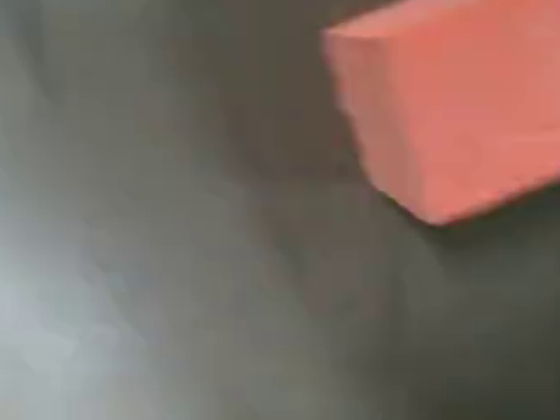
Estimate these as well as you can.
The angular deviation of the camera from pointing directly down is 21°.
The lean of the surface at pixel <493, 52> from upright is 88°.
